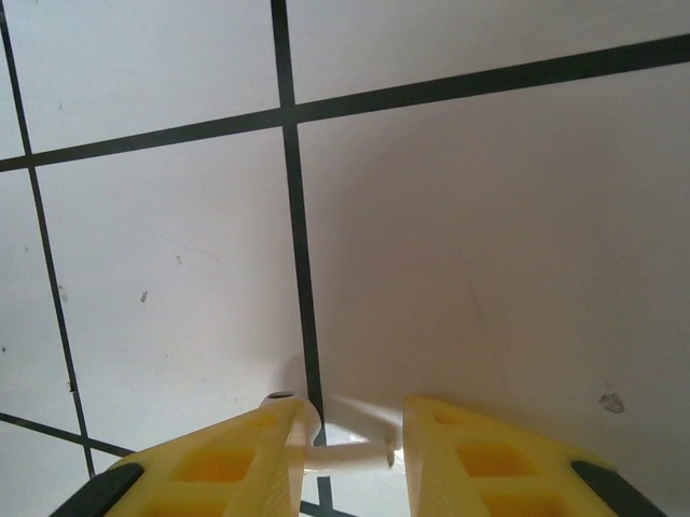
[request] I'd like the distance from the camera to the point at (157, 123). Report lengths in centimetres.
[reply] 11
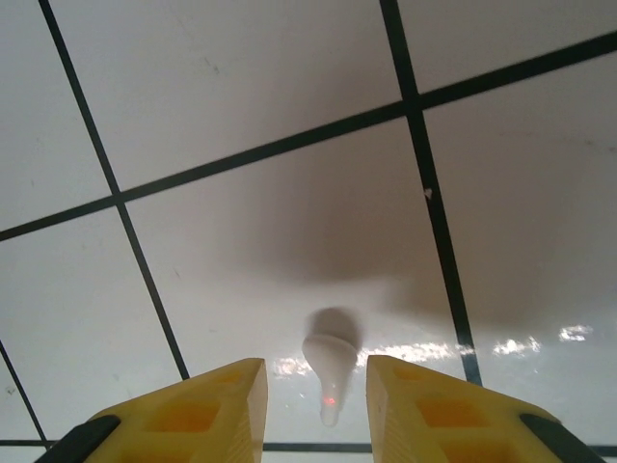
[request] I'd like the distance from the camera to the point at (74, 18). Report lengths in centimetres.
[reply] 12
